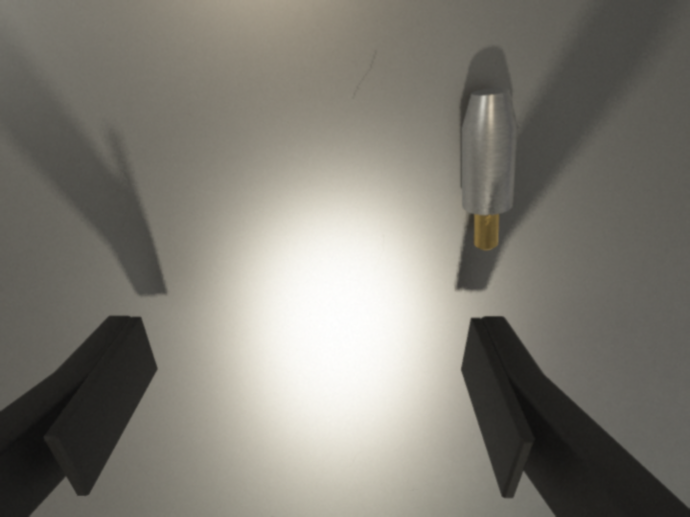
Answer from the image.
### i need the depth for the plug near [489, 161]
8.3 cm

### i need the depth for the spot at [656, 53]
8.3 cm

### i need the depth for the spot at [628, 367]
12.8 cm

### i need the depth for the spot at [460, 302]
11.5 cm

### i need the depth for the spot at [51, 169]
9.5 cm

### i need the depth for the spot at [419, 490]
16.1 cm

